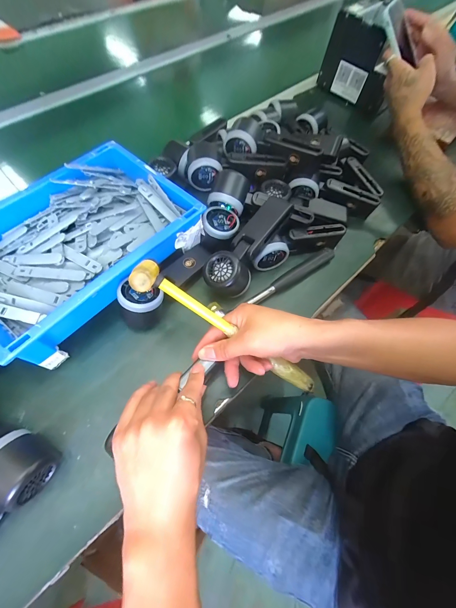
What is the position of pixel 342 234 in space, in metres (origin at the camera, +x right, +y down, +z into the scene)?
(0.190, -0.117, 0.448)

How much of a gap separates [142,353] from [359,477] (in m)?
0.384

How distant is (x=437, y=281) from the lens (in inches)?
26.33

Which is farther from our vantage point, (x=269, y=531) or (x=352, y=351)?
(x=269, y=531)

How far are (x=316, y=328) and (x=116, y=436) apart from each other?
231 millimetres

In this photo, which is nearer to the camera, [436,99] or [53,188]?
[53,188]

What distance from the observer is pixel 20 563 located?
270 mm

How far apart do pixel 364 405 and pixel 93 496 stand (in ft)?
1.502

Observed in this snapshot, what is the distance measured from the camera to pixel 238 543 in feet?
1.365

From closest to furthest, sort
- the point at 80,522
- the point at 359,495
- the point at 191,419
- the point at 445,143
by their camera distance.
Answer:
the point at 191,419
the point at 80,522
the point at 359,495
the point at 445,143

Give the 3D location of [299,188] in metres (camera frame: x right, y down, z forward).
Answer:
(0.125, -0.203, 0.473)

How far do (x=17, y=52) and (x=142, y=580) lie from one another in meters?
1.215

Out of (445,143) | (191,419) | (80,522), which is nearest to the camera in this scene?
(191,419)

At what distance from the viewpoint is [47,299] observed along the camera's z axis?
334 mm

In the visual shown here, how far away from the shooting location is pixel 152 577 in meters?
0.201

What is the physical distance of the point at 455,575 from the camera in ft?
0.911

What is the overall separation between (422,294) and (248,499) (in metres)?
0.643

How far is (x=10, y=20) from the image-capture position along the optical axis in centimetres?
140.3

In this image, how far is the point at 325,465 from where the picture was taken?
1.532ft

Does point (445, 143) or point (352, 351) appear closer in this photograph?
point (352, 351)

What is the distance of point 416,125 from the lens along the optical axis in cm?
50.5

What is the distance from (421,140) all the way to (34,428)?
0.770 metres

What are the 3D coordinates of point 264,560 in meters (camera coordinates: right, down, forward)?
(0.055, 0.385, 0.404)
